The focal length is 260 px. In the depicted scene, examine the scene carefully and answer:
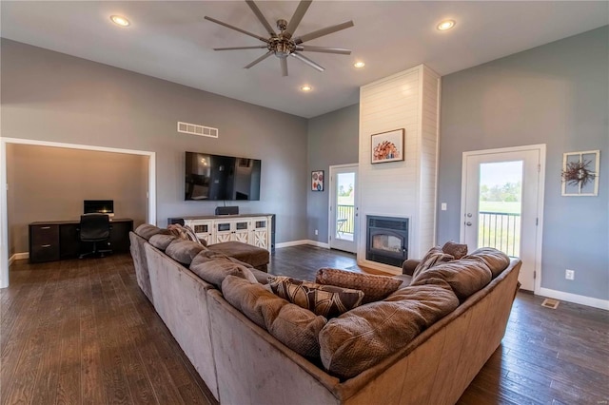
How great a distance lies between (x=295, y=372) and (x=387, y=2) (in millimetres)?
3422

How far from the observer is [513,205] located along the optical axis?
3805mm

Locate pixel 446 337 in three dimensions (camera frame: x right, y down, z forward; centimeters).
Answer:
(64, 61, 116)

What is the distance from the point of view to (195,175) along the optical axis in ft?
16.8

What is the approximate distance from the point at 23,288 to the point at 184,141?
3195 millimetres

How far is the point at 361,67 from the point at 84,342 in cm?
481

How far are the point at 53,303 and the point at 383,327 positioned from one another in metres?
3.90

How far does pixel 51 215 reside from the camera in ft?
17.5

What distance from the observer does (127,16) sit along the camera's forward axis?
10.1 ft

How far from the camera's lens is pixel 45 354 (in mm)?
2090

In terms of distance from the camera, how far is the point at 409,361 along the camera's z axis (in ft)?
3.12

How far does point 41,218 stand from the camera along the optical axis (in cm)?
521

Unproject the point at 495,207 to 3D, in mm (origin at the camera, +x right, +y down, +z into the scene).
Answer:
(2923, 80, 3969)

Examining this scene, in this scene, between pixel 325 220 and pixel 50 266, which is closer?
pixel 50 266

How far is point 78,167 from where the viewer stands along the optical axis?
5.68 metres

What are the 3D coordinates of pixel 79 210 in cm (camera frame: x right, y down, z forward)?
(-494, 18, 568)

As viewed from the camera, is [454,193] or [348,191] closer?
[454,193]

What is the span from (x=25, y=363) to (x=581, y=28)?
6585mm

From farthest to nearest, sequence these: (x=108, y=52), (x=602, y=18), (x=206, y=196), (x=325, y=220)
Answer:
(x=325, y=220), (x=206, y=196), (x=108, y=52), (x=602, y=18)

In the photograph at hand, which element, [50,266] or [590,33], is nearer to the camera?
[590,33]

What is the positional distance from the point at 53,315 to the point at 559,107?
6.55 meters

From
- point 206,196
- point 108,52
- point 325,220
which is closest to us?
point 108,52

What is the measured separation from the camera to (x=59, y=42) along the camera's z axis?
3660 mm
